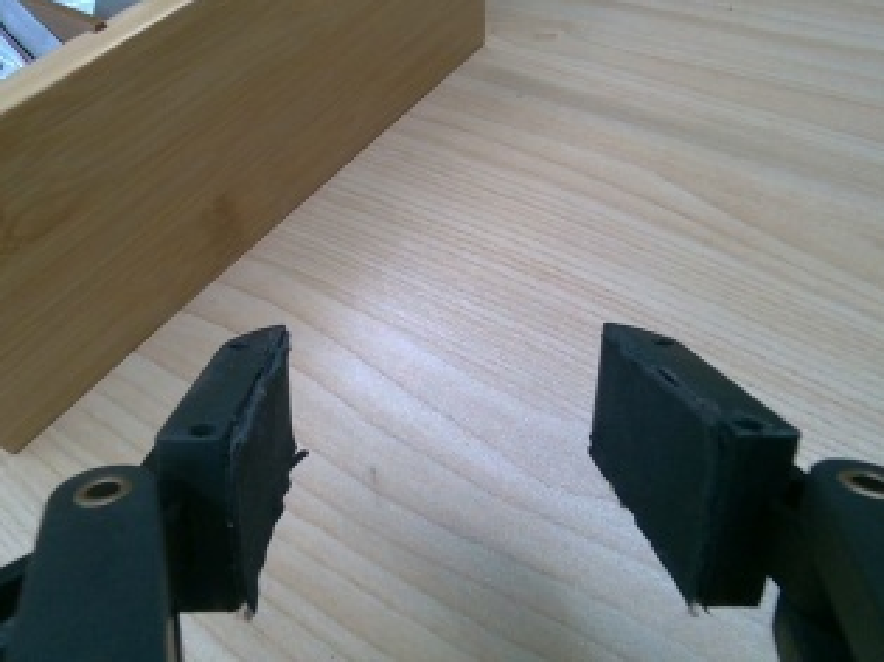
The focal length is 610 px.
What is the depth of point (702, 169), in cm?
19.5
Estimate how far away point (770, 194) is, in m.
0.185
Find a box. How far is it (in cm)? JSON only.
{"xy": [119, 172], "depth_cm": 14.8}
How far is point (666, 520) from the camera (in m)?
0.080
